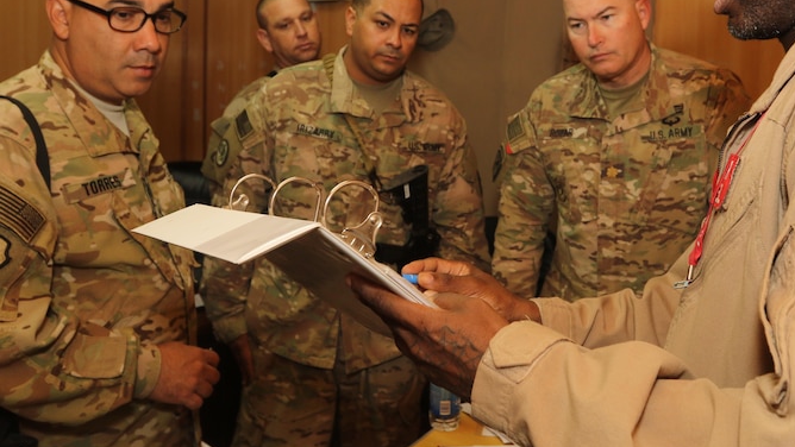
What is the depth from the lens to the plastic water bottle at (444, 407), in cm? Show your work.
Edge pixels: (442, 387), (442, 431)
Physical span across the line of sight: about 10.4 cm
Apparent span = 431 - 387 = 44 px
Focal length: about 690 px
Depth = focal length * physical span / apparent span = 690 * 10.4 / 44 = 163.1 cm
